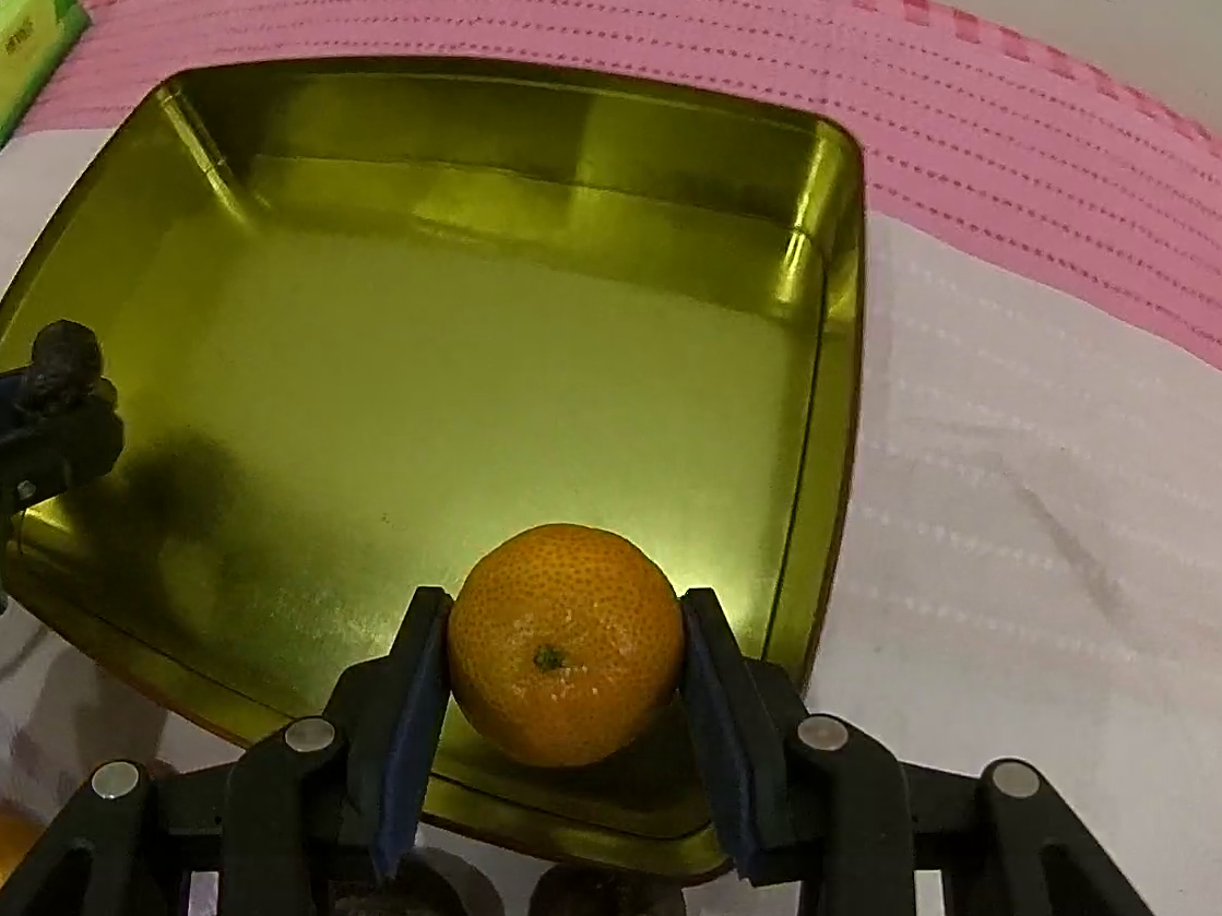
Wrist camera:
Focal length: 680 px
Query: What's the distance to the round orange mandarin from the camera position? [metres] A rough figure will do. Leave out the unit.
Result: 0.10
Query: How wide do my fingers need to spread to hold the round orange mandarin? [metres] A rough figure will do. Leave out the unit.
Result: 0.04
